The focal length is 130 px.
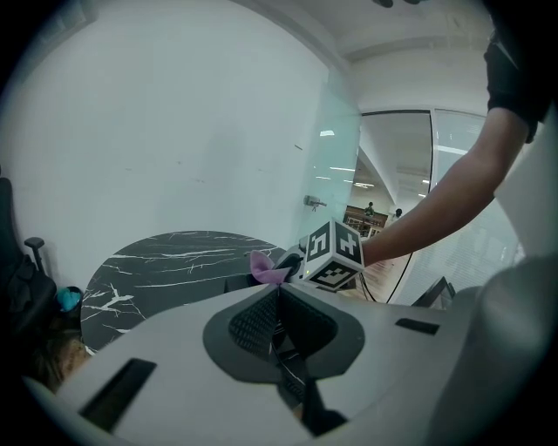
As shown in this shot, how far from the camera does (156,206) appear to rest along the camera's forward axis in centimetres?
53.9

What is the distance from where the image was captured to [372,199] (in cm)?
386.5

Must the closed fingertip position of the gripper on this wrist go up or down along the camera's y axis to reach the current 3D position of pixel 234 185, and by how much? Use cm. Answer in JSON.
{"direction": "up", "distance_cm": 27.3}

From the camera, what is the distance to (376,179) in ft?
10.152

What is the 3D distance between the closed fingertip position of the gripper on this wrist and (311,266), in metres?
0.078

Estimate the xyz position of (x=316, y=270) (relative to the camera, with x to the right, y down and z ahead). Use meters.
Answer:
(0.051, 0.066, 0.165)

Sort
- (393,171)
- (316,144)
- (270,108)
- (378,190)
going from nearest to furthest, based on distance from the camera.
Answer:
(270,108)
(316,144)
(393,171)
(378,190)

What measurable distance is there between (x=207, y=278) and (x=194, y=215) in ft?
1.487

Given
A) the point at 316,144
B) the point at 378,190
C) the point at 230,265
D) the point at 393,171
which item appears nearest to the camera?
the point at 230,265

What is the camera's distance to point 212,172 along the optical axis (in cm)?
67.4

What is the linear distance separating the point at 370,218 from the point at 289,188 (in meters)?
4.099

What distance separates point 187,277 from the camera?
33.6 centimetres

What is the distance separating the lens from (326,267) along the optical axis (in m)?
0.159

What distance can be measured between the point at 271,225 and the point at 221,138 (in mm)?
677

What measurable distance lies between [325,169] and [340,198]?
45.8 cm

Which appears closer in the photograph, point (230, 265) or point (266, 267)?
point (266, 267)

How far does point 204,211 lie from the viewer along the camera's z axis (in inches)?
27.65

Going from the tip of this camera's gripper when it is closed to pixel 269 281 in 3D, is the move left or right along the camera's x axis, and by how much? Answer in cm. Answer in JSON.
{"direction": "left", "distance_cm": 2.5}

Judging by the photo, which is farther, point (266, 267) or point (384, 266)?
point (384, 266)

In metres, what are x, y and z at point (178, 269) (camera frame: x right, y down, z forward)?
(-0.324, 0.158, 0.352)

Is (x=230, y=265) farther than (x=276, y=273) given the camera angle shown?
Yes

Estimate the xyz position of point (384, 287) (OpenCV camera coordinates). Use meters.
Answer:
(2.271, 1.413, 2.177)

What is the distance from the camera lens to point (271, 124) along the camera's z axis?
776 millimetres

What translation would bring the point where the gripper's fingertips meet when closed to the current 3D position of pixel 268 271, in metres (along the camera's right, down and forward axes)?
(-0.027, 0.050, 0.149)

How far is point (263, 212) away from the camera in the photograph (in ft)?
3.075

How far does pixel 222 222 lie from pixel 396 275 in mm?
4146

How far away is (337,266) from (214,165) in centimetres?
76.9
